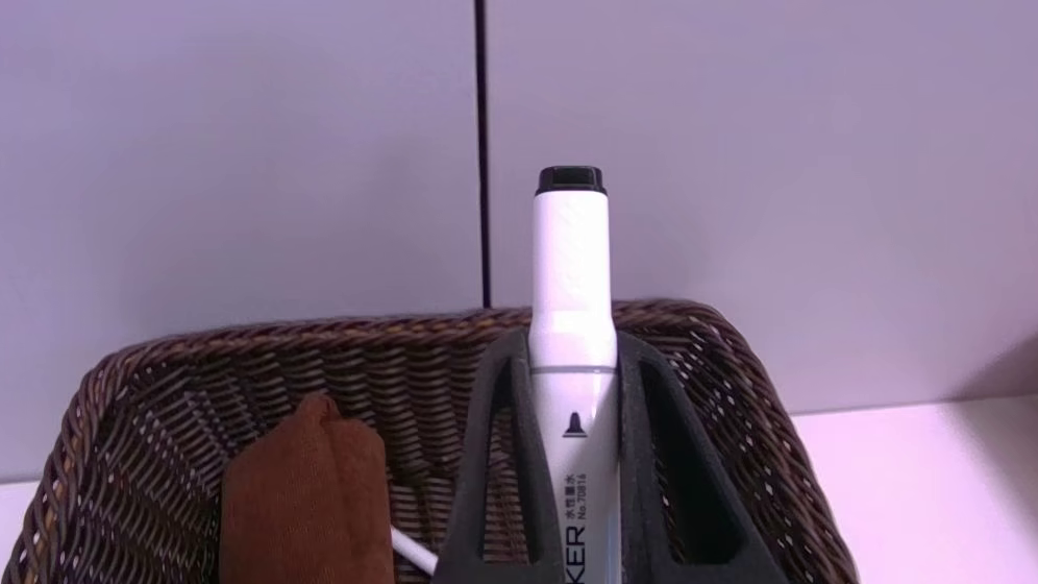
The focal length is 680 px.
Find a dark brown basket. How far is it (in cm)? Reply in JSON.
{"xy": [112, 501], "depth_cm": 27.3}
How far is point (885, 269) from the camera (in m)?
0.34
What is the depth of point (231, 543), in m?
0.28
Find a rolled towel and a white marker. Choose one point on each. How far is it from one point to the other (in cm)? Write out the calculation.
Rolled towel: pixel (304, 564), depth ~ 27.1 cm
White marker: pixel (573, 313), depth ~ 12.1 cm
Difference across the image ~ 13.0 cm
Depth difference = 27.1 - 12.1 = 15.0 cm
Total distance = sqrt(difference across the image**2 + depth difference**2) = sqrt(13.0**2 + 15.0**2) = 19.8 cm
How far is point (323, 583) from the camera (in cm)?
27.0
